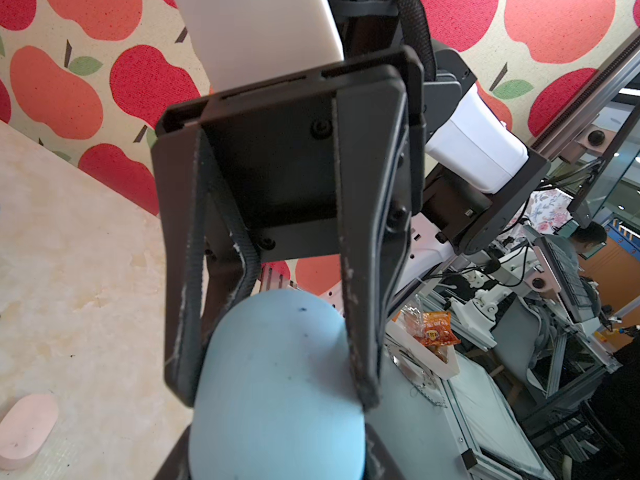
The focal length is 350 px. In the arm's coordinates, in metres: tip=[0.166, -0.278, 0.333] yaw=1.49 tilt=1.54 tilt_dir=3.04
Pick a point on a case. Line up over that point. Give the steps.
Case: pixel (275, 420)
Spot straight below the gripper: (278, 437)
Offset right in the picture ≈ -0.013 m
Offset up in the picture ≈ -0.011 m (measured in the arm's xy plane; from this camera angle, the point appears above the landing spot)
Picture right, in the arm's axes = (cos(yaw), sin(yaw)) = (cos(1.49), sin(1.49)) = (0.081, 0.997)
Picture up, in the arm's axes = (-sin(yaw), cos(yaw)) = (-0.997, 0.081)
Move = offset right × picture right + offset up × picture up = -0.013 × (0.081, 0.997) + (-0.011) × (-0.997, 0.081) = (0.010, -0.014) m
New position = tip + move = (0.166, -0.278) + (0.010, -0.014) = (0.176, -0.292) m
Length of the move = √(0.010² + (-0.014)²) = 0.017 m
Lined up before moving (within 0.02 m)? 0.017 < 0.02, so yes
